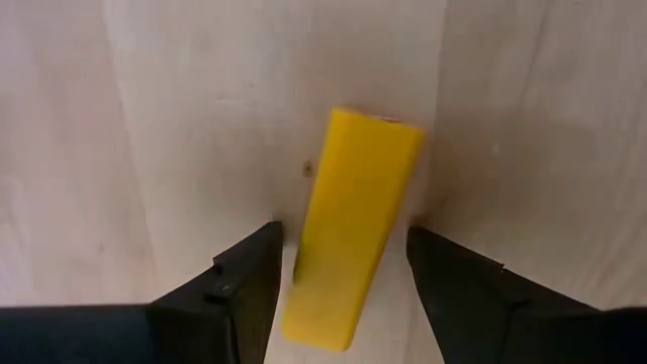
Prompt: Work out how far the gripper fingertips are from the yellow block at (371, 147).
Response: 36 mm.

